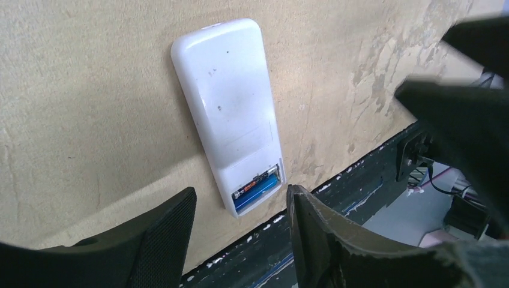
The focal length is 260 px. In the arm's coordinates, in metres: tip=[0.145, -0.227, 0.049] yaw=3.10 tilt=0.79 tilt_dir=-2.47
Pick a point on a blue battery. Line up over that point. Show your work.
Blue battery: at (248, 197)
Going straight down, the gripper lands at: (221, 172)
Offset right in the picture ≈ 0.024 m
Offset up in the picture ≈ -0.031 m
Picture right, in the arm's axes = (cos(yaw), sin(yaw)) = (cos(3.10), sin(3.10)) = (-0.999, 0.042)
Picture up, in the arm's axes = (-sin(yaw), cos(yaw)) = (-0.042, -0.999)
Move = offset right × picture right + offset up × picture up = 0.024 × (-0.999, 0.042) + (-0.031) × (-0.042, -0.999) = (-0.023, 0.032) m
New position = tip + move = (0.145, -0.227) + (-0.023, 0.032) = (0.122, -0.195) m
Length of the move = √((-0.023)² + 0.032²) = 0.039 m
Lined up already (within 0.02 m)? 0.039 ≥ 0.02, so no
